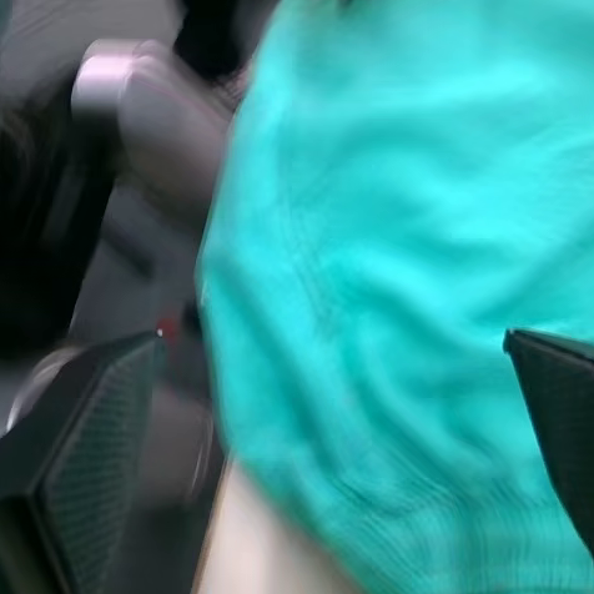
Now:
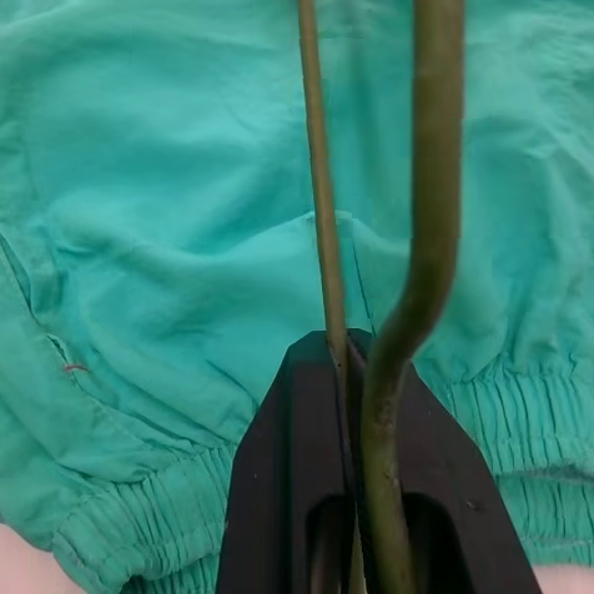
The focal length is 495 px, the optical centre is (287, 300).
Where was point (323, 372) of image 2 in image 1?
on the gripper
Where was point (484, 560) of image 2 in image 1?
on the gripper
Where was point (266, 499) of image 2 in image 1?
on the gripper
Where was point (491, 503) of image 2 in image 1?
on the gripper
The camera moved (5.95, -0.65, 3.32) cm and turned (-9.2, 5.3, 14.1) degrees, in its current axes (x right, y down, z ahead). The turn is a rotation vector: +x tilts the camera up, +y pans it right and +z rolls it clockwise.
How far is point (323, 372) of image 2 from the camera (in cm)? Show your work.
Same point in image 1: it moves with the camera, so can't triangulate
Depth by eye ≈ 7.5 cm
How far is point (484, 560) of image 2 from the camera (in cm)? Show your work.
Same point in image 1: it moves with the camera, so can't triangulate
Depth by eye ≈ 5.3 cm
